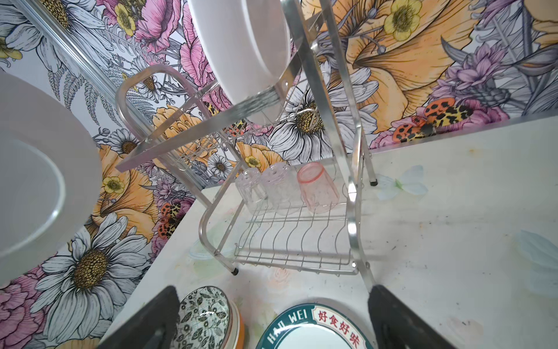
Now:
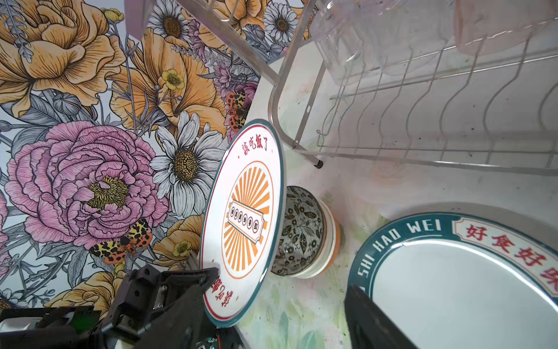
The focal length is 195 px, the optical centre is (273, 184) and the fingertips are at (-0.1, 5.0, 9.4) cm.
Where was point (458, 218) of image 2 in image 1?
[313, 307]
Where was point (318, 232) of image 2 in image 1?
[226, 330]
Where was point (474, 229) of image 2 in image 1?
[321, 314]
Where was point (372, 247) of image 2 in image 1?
[267, 340]
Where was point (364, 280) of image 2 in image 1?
out of view
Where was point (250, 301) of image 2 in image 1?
out of view
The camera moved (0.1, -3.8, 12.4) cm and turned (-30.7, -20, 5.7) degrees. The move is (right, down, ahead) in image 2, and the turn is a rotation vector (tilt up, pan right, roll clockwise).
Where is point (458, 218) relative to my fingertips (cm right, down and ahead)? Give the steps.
Same point in image 1: (313, 307)
Lens distortion: small
With the camera's turn undone = (313, 307) rotated by (30.7, 20, -5.7) degrees = (387, 189)
Shift in x = 387 − 458 = -71 px
Pixels from centre = 387 − 273 = 114 px
Depth = (focal length × move right − pixels from centre × move ahead) / shift = (195 × 0.1 − 114 × 12.4) / (-71) = (19.5 − 1413.6) / (-71) = -1394.1 / (-71) = 19.6 cm
Right of the camera ≈ 18.6 cm
Down from the camera ≈ 3.1 cm
From the fingertips = (right, down, depth) − fingertips = (18.6, 3.1, 19.6) − (-0.1, 5.0, 9.4) = (18.7, -1.9, 10.2) cm
Between the fingers? no
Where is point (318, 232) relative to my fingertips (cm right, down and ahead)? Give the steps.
Same point in image 1: (226, 330)
Lens distortion: small, but non-square pixels can throw off triangulation
Depth by eye ≈ 28.9 cm
Right of the camera ≈ 6.7 cm
Down from the camera ≈ 6.6 cm
From the fingertips = (right, down, depth) − fingertips = (6.7, 6.6, 28.9) − (-0.1, 5.0, 9.4) = (6.8, 1.6, 19.5) cm
Between the fingers? no
